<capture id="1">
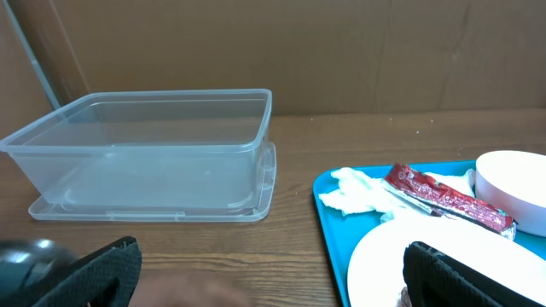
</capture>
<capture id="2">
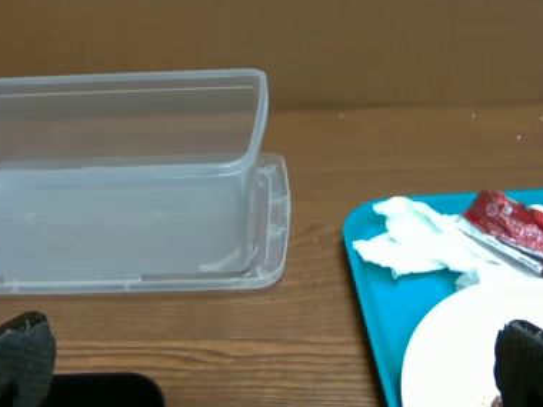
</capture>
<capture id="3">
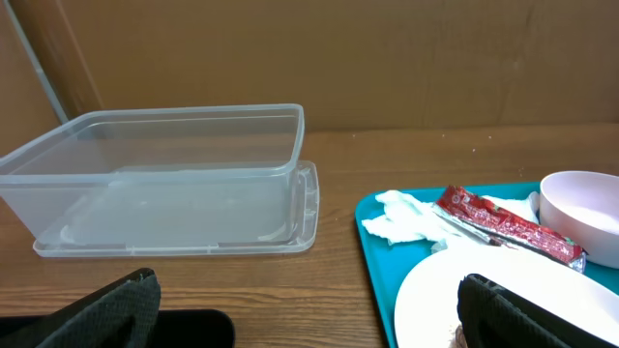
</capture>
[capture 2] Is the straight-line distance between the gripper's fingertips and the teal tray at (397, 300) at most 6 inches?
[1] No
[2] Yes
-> 1
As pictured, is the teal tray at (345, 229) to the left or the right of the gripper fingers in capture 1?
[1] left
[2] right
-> 2
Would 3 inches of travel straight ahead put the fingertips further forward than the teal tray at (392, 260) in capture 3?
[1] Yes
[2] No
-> 2
